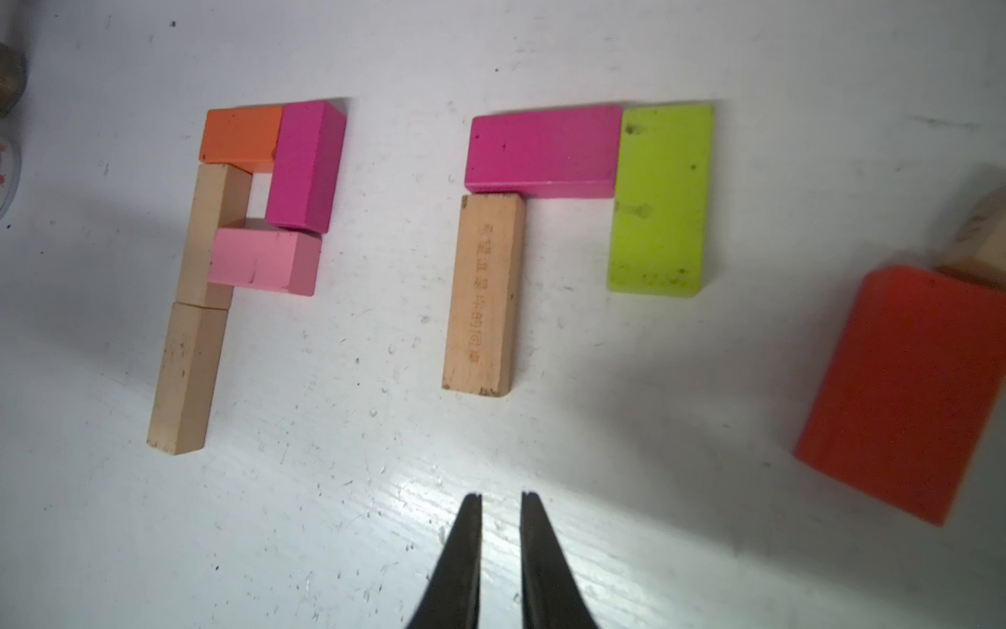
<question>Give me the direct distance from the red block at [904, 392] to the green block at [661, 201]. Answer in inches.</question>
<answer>approx 3.3 in</answer>
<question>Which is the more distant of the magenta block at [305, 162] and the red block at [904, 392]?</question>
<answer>The magenta block is the farther one.</answer>
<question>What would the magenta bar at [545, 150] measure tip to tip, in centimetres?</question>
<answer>About 5.9 cm, I think.</answer>
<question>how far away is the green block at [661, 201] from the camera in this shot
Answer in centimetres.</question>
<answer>12.1 cm, roughly.</answer>
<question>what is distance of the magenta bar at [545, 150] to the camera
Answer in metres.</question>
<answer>About 0.137 m from the camera.</answer>
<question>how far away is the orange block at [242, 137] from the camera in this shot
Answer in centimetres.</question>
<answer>Close to 19.2 cm.</answer>
